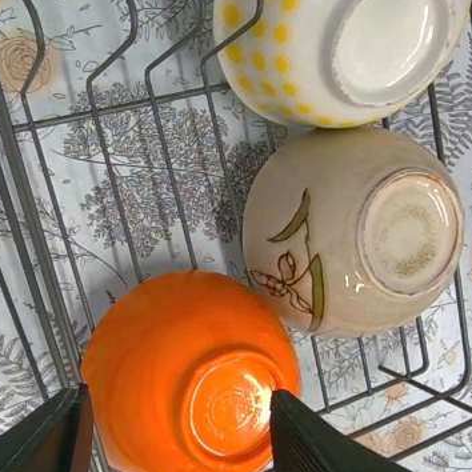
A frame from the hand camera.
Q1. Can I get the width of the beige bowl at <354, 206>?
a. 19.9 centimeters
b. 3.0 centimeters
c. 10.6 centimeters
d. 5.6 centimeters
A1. c.

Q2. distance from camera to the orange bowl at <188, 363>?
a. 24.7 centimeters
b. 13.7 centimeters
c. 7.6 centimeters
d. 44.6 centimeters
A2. a.

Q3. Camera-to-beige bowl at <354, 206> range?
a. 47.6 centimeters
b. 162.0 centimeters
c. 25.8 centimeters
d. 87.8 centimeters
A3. c.

